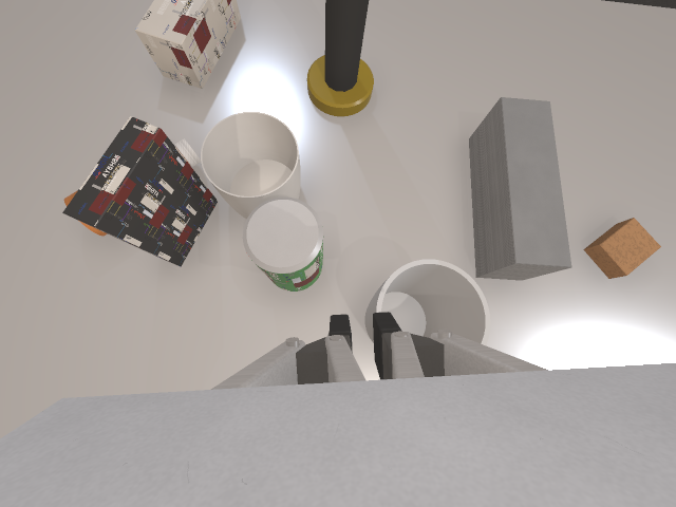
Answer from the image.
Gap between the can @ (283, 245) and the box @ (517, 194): 18.6 cm
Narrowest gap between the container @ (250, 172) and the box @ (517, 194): 21.7 cm
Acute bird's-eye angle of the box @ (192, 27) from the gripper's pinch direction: 69 deg
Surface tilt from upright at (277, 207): 90 deg
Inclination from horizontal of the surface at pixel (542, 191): 0 deg
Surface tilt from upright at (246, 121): 0 deg
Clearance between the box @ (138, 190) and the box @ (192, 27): 15.2 cm
